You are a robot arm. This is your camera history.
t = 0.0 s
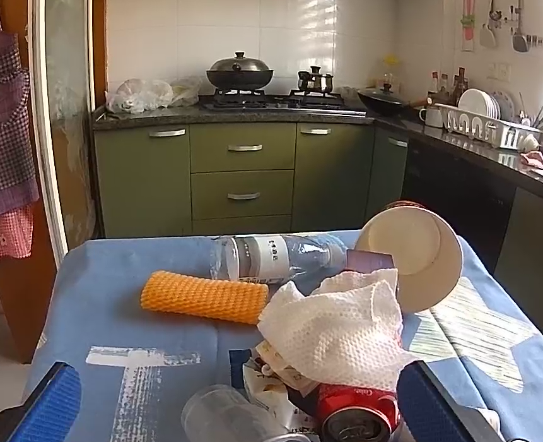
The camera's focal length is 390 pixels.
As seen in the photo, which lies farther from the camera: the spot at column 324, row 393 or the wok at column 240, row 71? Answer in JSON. {"result": "wok at column 240, row 71"}
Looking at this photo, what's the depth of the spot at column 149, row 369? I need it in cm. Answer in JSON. {"result_cm": 33.4}
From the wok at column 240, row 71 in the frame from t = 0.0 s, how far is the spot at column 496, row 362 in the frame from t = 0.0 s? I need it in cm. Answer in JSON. {"result_cm": 159.3}
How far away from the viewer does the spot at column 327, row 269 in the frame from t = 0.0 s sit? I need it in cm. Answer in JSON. {"result_cm": 52.7}
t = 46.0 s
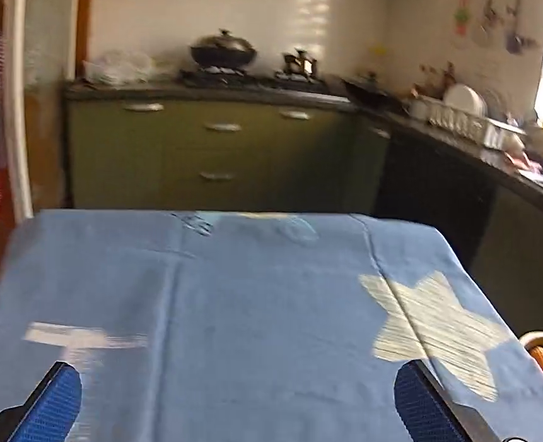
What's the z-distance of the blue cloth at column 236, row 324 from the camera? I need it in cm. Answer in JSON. {"result_cm": 36.4}
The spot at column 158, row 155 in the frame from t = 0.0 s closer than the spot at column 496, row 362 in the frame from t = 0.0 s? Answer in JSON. {"result": false}
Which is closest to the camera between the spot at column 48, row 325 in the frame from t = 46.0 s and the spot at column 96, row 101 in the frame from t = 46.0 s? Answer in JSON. {"result": "spot at column 48, row 325 in the frame from t = 46.0 s"}
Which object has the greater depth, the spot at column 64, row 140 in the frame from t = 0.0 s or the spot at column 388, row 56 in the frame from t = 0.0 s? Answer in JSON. {"result": "spot at column 388, row 56 in the frame from t = 0.0 s"}
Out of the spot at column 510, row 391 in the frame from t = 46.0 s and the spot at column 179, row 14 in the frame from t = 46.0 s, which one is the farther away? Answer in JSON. {"result": "spot at column 179, row 14 in the frame from t = 46.0 s"}
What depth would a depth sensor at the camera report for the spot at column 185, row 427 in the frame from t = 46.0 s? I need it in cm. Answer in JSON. {"result_cm": 24.8}
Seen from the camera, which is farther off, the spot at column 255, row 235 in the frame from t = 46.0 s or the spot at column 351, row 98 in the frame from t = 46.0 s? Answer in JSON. {"result": "spot at column 351, row 98 in the frame from t = 46.0 s"}
